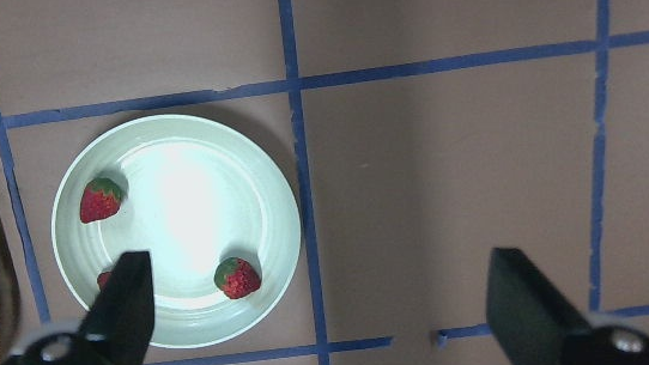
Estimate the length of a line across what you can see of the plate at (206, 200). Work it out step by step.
Actual size: about 19.6 cm
Opposite edges: (68, 169), (287, 288)
Size in the image = sqrt((287 - 68)^2 + (288 - 169)^2) = 249 px
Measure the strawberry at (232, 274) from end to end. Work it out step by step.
Actual size: about 3.4 cm
Opposite edges: (221, 263), (251, 292)
Size in the image = sqrt((251 - 221)^2 + (292 - 263)^2) = 42 px
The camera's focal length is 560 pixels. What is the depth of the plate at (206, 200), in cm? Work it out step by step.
Distance from the camera = focal length * actual size / size in the image = 560 * 19.6 / 249 = 44.1 cm
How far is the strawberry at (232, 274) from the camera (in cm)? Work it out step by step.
Distance from the camera = focal length * actual size / size in the image = 560 * 3.4 / 42 = 45.3 cm
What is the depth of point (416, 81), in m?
0.437
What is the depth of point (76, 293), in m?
0.450
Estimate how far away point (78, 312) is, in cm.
48.7
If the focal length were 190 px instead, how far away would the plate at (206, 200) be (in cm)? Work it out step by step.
Distance from the camera = focal length * actual size / size in the image = 190 * 19.6 / 249 = 15.0 cm
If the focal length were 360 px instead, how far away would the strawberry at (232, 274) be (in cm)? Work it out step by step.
Distance from the camera = focal length * actual size / size in the image = 360 * 3.4 / 42 = 29.1 cm
